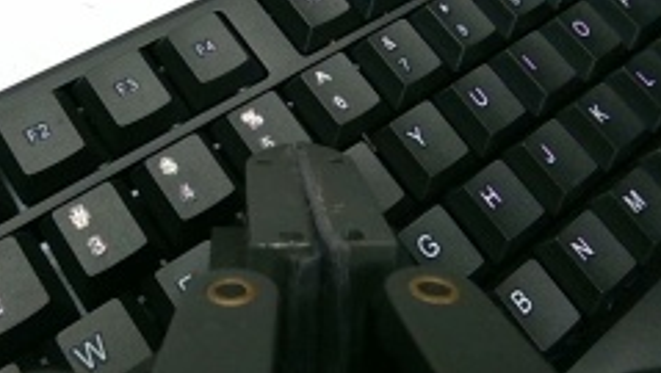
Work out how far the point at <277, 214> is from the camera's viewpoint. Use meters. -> approx. 0.080 m
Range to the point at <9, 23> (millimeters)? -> approx. 135 mm
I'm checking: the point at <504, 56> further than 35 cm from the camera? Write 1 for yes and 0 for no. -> 0
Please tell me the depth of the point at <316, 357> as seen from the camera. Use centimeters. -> approx. 7.9 cm
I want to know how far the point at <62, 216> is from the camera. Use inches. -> approx. 4.0 in
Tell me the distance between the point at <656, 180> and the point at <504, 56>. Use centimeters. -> approx. 4.2 cm
